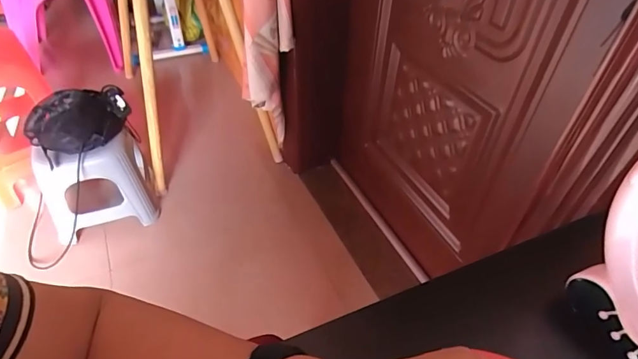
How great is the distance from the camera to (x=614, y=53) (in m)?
0.415

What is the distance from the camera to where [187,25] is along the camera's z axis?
213.1 cm

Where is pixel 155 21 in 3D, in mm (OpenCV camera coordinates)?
(-897, -865, 2220)

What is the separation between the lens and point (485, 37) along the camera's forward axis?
0.788 m

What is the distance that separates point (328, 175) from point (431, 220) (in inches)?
24.16

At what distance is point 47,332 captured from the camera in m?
0.287

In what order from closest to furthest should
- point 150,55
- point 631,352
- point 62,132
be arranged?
point 631,352, point 62,132, point 150,55

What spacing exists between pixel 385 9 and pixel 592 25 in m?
0.513

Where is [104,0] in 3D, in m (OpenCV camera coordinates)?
(-0.911, -0.762, 1.715)

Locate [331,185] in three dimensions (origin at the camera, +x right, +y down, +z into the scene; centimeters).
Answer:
(5.3, 2.4, 172.0)

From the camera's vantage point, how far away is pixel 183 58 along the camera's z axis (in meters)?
2.146

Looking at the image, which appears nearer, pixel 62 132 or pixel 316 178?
pixel 62 132

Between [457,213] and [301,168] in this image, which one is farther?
[301,168]

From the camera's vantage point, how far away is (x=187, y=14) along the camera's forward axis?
2.079 meters

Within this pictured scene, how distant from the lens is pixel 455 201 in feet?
3.445

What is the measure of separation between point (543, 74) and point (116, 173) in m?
1.138

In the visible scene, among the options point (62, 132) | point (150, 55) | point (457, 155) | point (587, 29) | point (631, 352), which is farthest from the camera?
point (150, 55)

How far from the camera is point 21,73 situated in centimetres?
115.0

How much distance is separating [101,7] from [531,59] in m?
1.764

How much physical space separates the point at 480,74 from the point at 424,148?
11.01 inches

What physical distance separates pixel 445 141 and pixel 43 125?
41.27 inches

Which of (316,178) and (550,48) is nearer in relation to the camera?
(550,48)

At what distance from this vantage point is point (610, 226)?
340 mm
